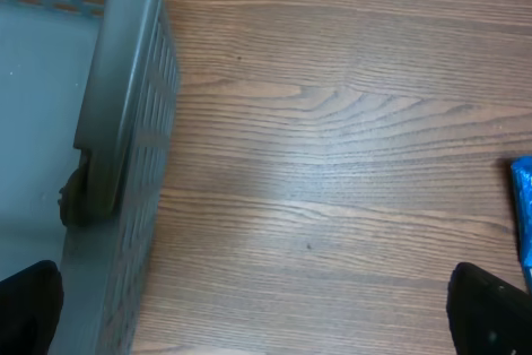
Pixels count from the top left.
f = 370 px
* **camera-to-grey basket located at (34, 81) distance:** 39 centimeters
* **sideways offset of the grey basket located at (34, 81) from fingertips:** 23 centimeters left
